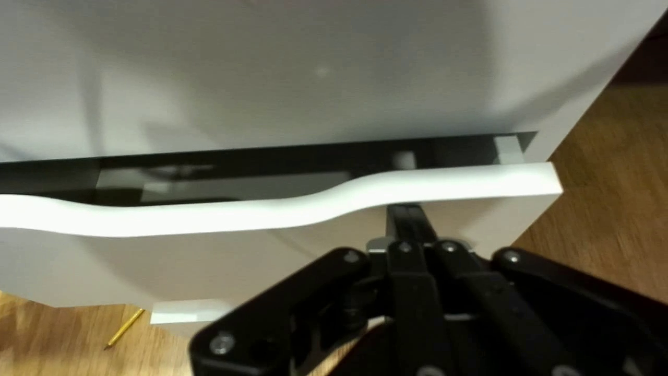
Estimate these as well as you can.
The pencil @ (123, 329) appears at a camera distance of 0.61 metres.
The 3D distance between the point at (500, 152) and the pencil @ (123, 329) comes to 0.64 metres.
The camera sees the point at (388, 271) at a depth of 0.11 metres.
The depth of the point at (500, 152) is 0.18 metres.
Measured point to point, the point at (318, 37) and the point at (413, 222) are 0.08 metres apart.
